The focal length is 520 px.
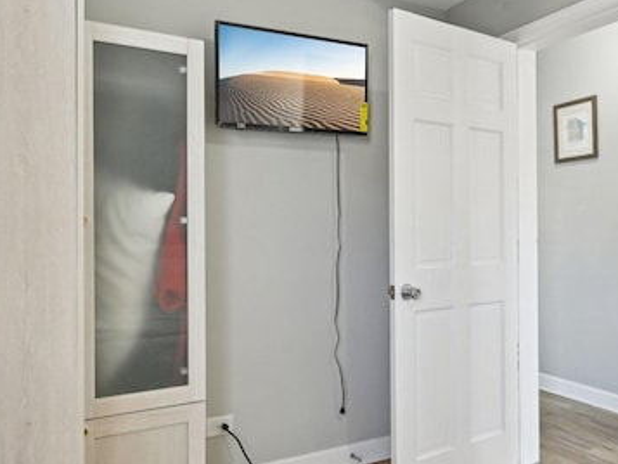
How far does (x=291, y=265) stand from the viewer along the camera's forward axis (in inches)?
102

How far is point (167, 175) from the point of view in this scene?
6.34 feet

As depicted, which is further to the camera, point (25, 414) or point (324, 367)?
point (324, 367)

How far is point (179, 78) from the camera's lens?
1936mm

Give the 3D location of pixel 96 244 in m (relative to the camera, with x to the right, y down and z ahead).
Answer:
(-0.72, 0.04, 1.83)

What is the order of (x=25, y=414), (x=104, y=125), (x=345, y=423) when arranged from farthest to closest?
1. (x=345, y=423)
2. (x=104, y=125)
3. (x=25, y=414)

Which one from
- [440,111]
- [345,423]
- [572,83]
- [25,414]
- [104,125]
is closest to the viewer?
[25,414]

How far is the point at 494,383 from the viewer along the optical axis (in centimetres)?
249

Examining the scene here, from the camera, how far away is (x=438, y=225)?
2288 millimetres

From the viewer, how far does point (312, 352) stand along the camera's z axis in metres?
2.63

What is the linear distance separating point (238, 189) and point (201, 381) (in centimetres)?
91

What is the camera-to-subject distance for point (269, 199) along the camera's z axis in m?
2.53

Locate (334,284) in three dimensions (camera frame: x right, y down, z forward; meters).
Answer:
(0.14, 0.27, 2.68)

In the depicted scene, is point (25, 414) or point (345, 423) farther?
point (345, 423)

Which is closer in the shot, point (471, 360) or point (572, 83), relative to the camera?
point (471, 360)

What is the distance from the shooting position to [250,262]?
2.49 metres

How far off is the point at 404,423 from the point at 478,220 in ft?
3.20

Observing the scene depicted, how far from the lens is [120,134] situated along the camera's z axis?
1.88 metres

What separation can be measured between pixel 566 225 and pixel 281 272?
2.28 meters

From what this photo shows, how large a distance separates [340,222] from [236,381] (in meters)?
0.92

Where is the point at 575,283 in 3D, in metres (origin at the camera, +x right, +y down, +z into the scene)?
(1.88, 0.36, 3.60)

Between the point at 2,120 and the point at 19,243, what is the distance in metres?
0.33

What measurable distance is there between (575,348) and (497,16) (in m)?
2.34
